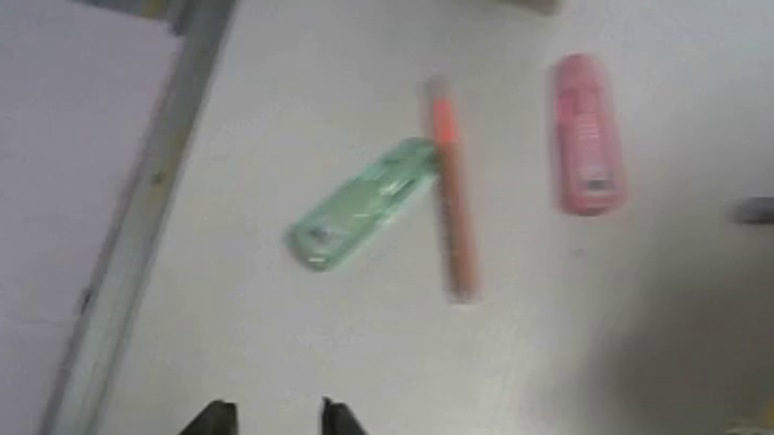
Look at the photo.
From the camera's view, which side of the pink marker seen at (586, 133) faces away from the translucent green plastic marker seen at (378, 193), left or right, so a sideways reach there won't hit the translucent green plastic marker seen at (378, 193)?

Right

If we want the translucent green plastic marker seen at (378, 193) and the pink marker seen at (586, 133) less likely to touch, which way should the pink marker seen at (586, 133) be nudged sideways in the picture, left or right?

Right

